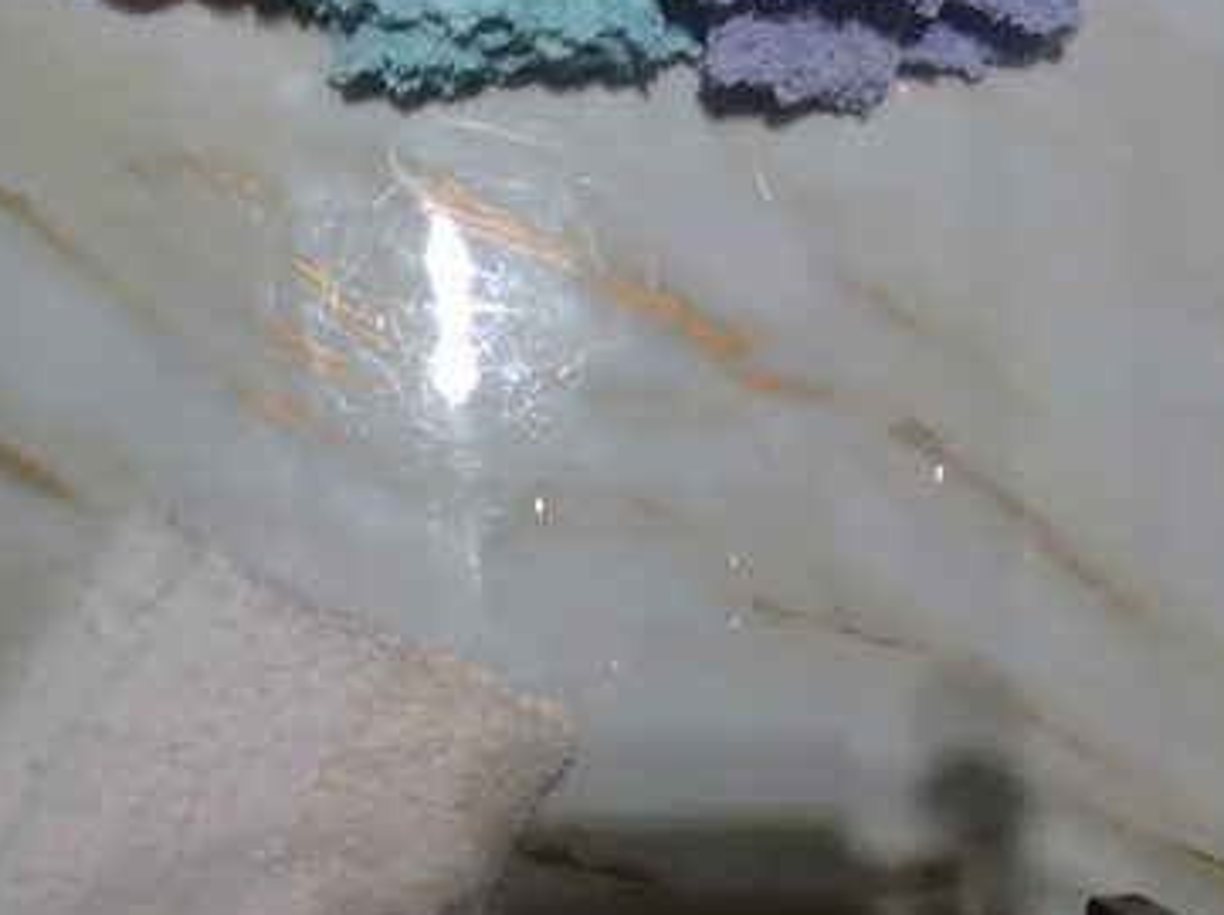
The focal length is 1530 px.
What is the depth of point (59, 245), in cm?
42.5
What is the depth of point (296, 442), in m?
0.426
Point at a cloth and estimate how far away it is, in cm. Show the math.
Location: (449, 25)
Edges: (330, 28), (686, 28)
Size in pixels = 686 - 330 = 356 px
Real size: about 9.6 cm
Depth = focal length * real size / size in pixels = 1530 * 9.6 / 356 = 41.3 cm
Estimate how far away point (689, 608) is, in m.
0.427
